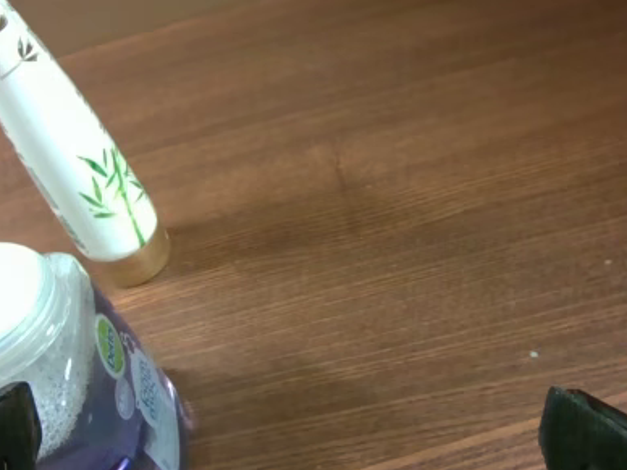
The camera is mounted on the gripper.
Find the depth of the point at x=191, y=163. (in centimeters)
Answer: 38.3cm
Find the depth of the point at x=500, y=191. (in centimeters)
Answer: 30.9cm
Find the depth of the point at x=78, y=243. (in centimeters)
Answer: 27.8cm
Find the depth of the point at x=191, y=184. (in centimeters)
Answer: 36.6cm
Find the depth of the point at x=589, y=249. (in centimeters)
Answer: 27.1cm
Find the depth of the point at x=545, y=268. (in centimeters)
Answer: 26.7cm
